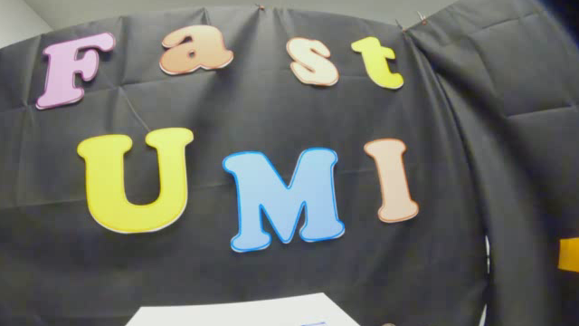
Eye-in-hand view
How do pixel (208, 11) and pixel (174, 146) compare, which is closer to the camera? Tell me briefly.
Looking at pixel (208, 11) and pixel (174, 146), the camera sits closer to pixel (174, 146).
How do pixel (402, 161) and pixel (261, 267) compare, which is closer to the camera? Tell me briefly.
Looking at pixel (402, 161) and pixel (261, 267), the camera sits closer to pixel (261, 267).
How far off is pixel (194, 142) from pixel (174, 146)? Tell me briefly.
The distance separating pixel (174, 146) and pixel (194, 142) is roughly 0.063 m.
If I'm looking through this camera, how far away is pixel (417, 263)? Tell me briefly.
Looking through the camera, pixel (417, 263) is about 0.905 m away.
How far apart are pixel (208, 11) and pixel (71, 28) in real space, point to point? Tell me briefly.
The 3D distance between pixel (208, 11) and pixel (71, 28) comes to 0.576 m.
